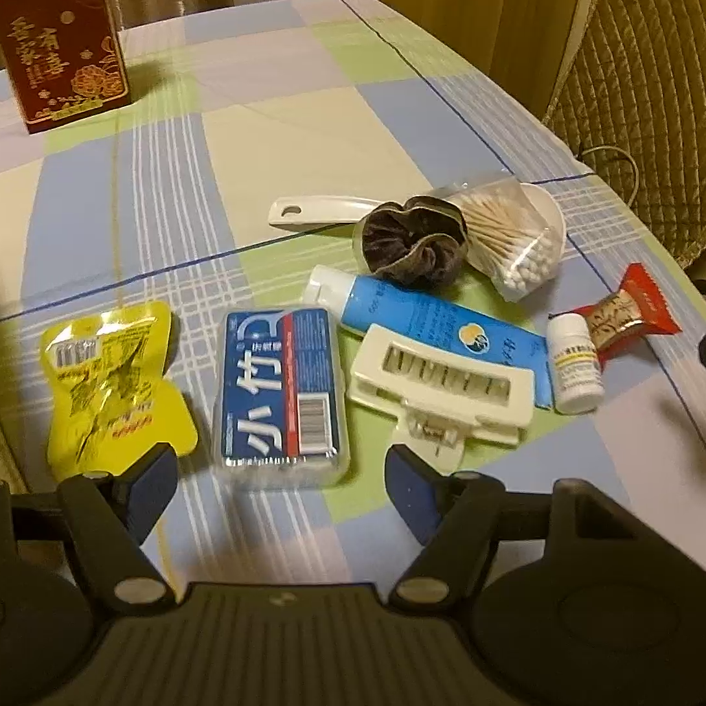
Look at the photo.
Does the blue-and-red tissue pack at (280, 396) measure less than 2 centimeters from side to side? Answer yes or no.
No
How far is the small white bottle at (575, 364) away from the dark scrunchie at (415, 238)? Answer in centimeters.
Somewhere around 10.5 centimeters.
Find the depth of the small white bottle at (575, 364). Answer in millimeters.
208 millimeters.
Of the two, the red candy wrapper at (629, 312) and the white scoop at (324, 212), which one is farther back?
The white scoop, I'd say.
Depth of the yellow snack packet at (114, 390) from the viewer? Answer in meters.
0.219 meters from the camera.
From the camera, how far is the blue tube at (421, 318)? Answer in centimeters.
Looks like 23.2 centimeters.
